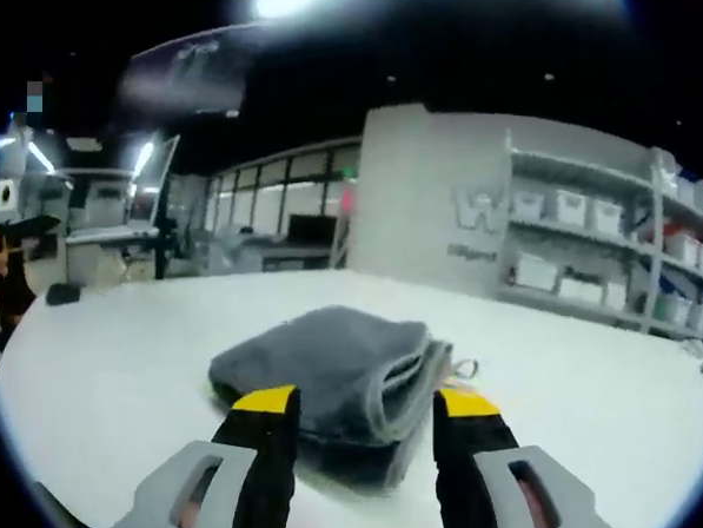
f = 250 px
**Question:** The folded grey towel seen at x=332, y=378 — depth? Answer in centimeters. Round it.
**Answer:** Roughly 16 centimeters.

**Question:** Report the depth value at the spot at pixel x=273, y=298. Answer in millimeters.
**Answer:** Roughly 531 millimeters.

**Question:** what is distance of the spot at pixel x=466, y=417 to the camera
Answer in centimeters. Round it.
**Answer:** Roughly 7 centimeters.

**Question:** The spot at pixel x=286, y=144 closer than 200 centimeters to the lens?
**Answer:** No.

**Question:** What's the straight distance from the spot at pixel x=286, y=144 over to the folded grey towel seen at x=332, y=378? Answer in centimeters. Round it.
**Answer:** Roughly 461 centimeters.

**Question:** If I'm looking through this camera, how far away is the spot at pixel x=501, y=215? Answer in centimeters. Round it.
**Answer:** Roughly 221 centimeters.

